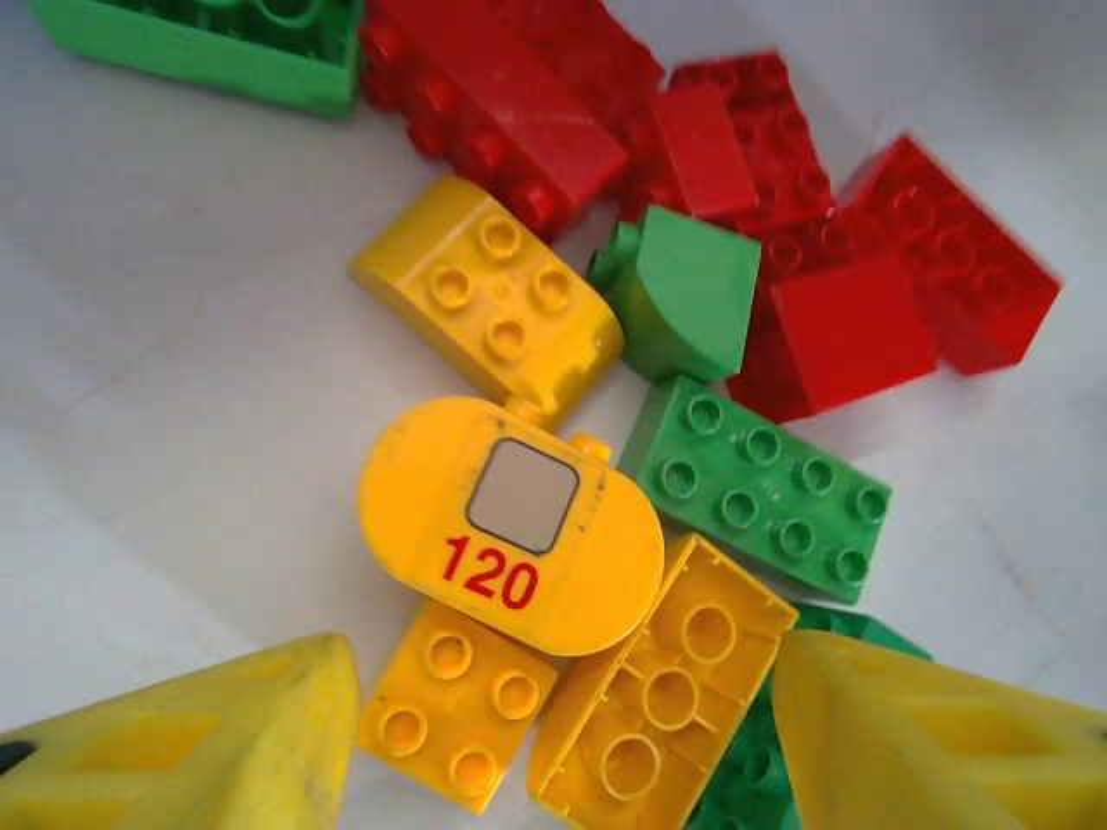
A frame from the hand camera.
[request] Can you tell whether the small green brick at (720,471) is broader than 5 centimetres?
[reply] no
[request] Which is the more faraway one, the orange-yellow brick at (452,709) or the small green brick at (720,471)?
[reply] small green brick
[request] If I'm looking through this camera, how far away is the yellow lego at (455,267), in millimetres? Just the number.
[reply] 145
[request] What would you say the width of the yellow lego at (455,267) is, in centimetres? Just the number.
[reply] 3
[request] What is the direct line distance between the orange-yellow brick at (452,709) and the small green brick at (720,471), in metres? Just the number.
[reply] 0.08
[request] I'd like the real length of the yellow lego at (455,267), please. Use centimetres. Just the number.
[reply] 6
